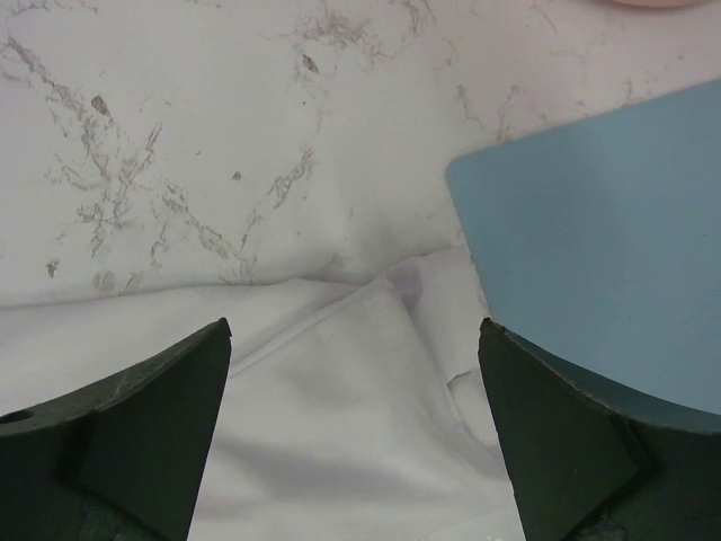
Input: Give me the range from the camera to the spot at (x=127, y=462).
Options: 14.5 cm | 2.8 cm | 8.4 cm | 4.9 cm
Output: 8.4 cm
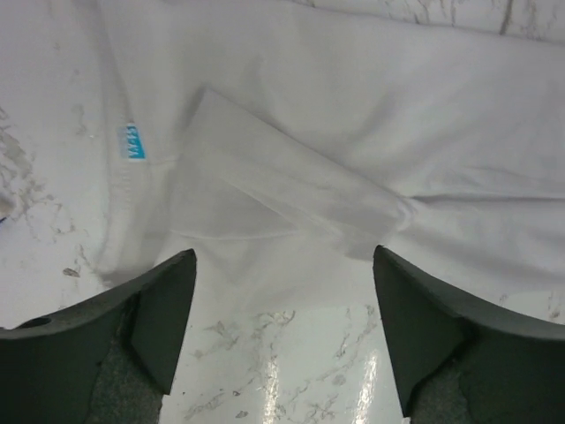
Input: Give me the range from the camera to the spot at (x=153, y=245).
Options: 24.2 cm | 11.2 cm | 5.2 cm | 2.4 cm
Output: 24.2 cm
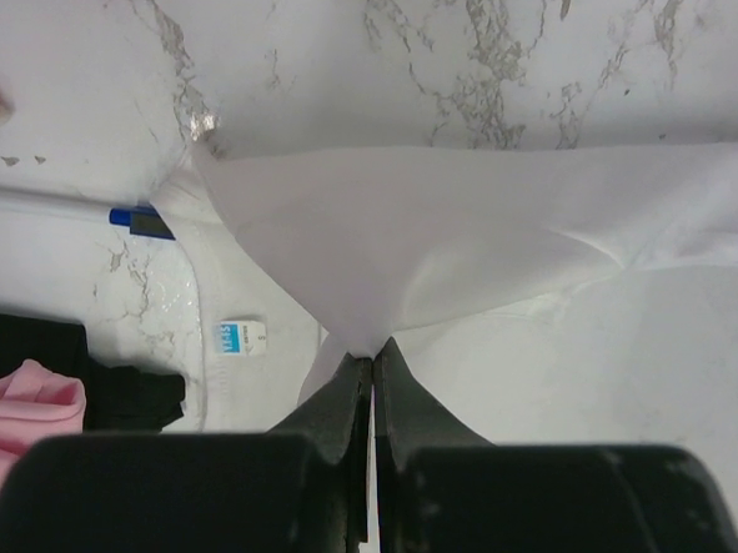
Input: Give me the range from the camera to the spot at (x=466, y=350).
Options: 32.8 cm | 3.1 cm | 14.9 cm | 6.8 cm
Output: 32.8 cm
